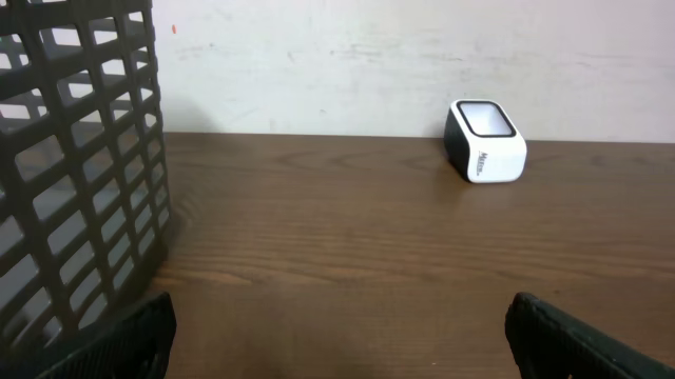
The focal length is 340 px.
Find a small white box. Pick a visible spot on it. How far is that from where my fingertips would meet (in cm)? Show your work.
Where the fingertips would meet: pixel (336, 311), depth: about 9.5 cm
Small white box: pixel (486, 147), depth: about 46.1 cm
Forward = object depth - fingertip depth = 46.1 - 9.5 = 36.6 cm
Right of the fingertips: about 19.9 cm
Down from the fingertips: about -9.1 cm
Total distance = sqrt(forward^2 + right^2 + down^2) = sqrt(36.6^2 + 19.9^2 + (-9.1)^2) = 42.6 cm
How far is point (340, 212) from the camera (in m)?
0.42
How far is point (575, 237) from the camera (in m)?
0.40
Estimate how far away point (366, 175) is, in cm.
49.7
